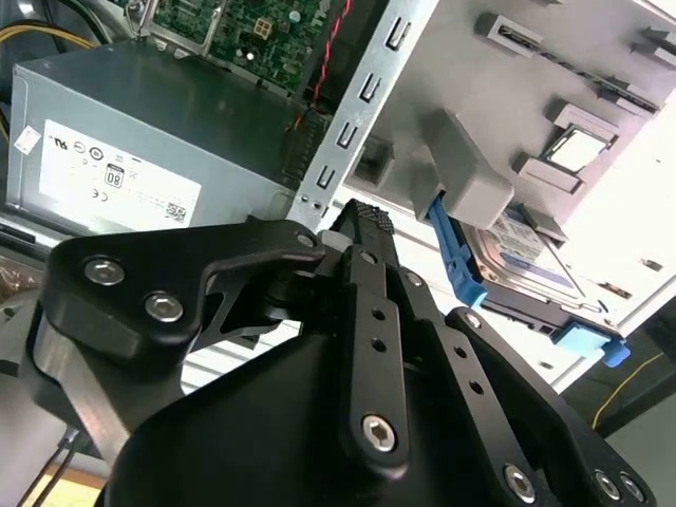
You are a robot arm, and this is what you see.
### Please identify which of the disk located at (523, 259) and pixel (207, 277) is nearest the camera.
pixel (207, 277)

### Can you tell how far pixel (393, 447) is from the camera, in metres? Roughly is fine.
0.06 m

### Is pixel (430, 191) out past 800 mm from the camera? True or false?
false

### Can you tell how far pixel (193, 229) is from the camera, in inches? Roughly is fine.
4 in

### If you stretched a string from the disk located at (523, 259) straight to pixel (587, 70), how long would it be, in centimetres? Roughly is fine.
16 cm

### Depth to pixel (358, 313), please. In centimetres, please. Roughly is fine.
9 cm

